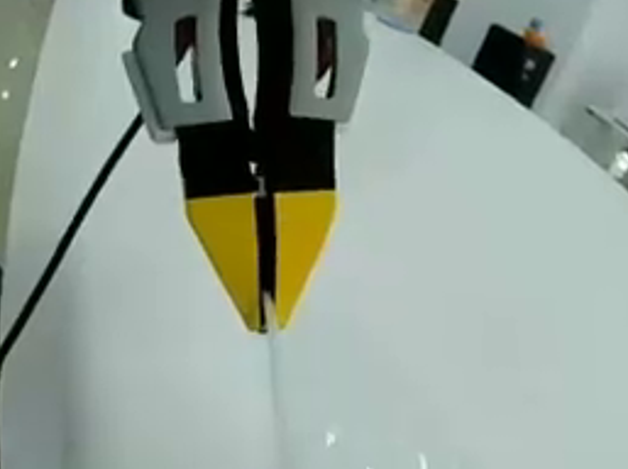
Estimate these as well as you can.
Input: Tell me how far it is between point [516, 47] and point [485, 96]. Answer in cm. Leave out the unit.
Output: 139.9
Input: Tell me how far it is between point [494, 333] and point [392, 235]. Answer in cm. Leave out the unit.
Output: 13.2
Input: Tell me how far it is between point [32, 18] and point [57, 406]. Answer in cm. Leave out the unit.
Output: 373.7
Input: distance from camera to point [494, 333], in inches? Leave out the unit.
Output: 16.1
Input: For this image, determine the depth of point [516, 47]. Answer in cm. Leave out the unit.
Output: 239.4
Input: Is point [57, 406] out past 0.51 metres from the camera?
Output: no
